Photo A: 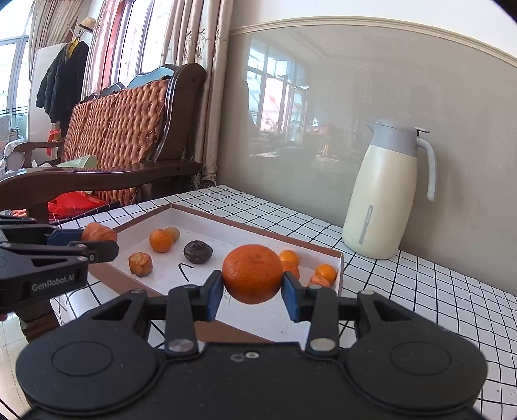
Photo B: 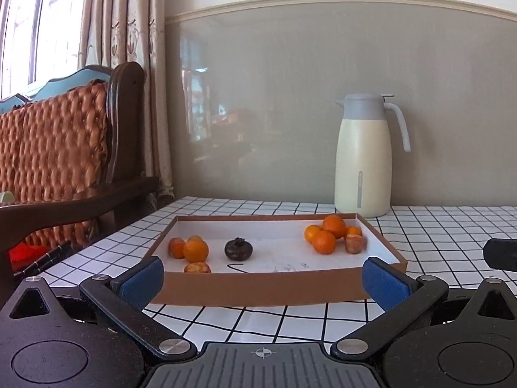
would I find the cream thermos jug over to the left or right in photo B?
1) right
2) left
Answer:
1)
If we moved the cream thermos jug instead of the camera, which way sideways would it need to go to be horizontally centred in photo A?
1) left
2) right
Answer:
1)
